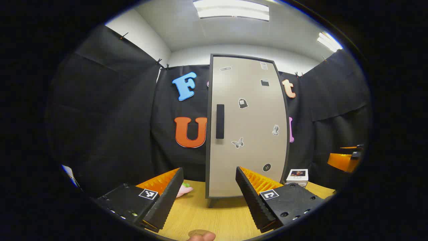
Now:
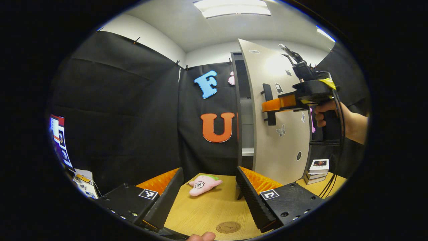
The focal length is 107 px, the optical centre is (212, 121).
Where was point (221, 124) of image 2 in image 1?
[195, 129]
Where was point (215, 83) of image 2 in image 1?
[193, 86]
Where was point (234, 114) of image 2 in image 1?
[208, 119]
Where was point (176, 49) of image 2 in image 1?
[162, 47]
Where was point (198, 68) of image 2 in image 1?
[178, 68]
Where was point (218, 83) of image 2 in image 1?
[196, 85]
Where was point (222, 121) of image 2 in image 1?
[196, 125]
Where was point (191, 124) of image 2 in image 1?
[164, 126]
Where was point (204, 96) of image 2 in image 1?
[180, 98]
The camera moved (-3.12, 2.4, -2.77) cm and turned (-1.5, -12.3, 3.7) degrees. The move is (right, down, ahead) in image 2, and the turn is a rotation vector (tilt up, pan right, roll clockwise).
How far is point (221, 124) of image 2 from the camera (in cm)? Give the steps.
In image 1: (195, 129)
Lens distortion: small
With the camera's turn undone = (195, 129) rotated by (1.5, 12.3, -3.7) degrees = (219, 126)
Disparity in x = 219 − 221 = -2 px, too small to triangulate
Estimated depth ≈ 94.3 cm
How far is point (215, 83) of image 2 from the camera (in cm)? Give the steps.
In image 1: (193, 86)
Lens distortion: too large to triangulate
Estimated depth ≈ 105.4 cm
